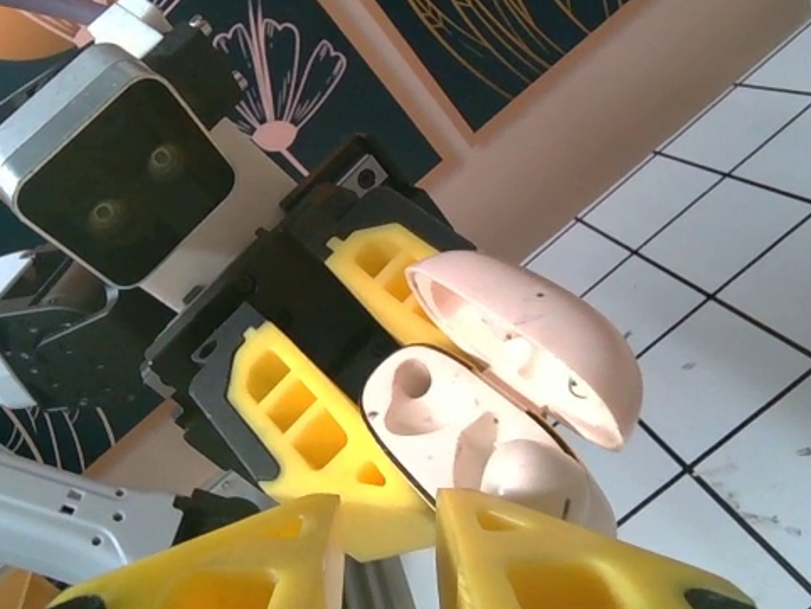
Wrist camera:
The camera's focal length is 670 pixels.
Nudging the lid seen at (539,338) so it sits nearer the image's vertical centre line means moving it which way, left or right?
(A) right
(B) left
(B)
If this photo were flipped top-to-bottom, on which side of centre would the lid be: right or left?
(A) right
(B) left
(A)
